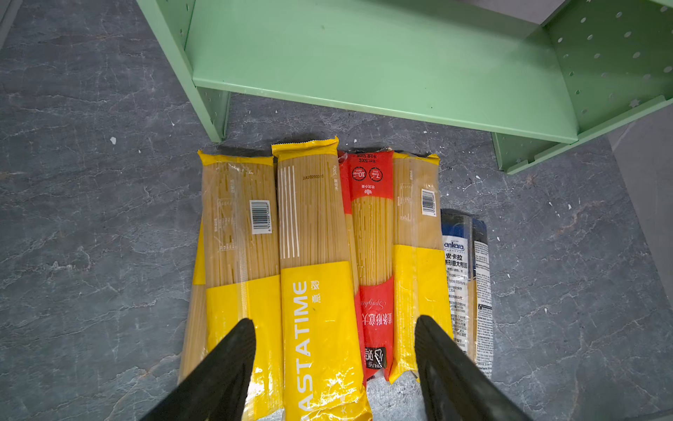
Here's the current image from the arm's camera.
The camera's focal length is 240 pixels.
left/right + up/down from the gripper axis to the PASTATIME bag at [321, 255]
left 0.7 inches, down 3.4 inches
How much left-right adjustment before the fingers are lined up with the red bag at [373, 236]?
right 2.0 inches
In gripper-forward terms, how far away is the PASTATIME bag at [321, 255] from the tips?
6.1 inches
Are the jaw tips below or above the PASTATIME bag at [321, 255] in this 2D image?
below
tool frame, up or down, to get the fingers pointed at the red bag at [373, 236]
down
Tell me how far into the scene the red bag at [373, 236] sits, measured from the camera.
12.4 inches
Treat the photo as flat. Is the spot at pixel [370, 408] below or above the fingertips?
below
